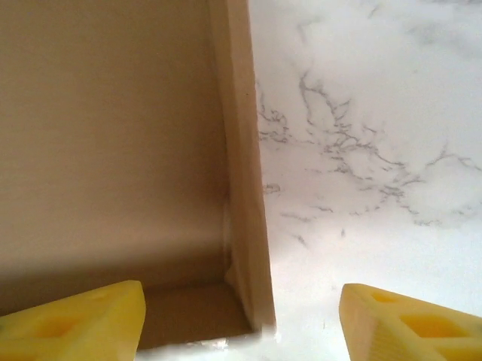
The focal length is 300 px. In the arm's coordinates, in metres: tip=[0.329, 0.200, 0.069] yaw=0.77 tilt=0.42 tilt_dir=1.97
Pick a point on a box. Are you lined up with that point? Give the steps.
Box: at (131, 174)
Going straight down, the gripper lands at: (224, 247)
Error right in the image ≈ -0.046 m
Error up in the image ≈ 0.037 m
Image right, in the arm's axes = (cos(yaw), sin(yaw)) = (cos(0.77), sin(0.77)) = (0.718, 0.696)
Image up, in the arm's axes = (-sin(yaw), cos(yaw)) = (-0.696, 0.718)
Move = error right × image right + error up × image up = -0.046 × (0.718, 0.696) + 0.037 × (-0.696, 0.718) = (-0.059, -0.005) m
Goal = tip + move = (0.329, 0.200) + (-0.059, -0.005) = (0.270, 0.195) m
Distance to move = √((-0.059)² + (-0.005)²) = 0.059 m
Lined up (within 0.02 m)? 0.059 ≥ 0.02, so no
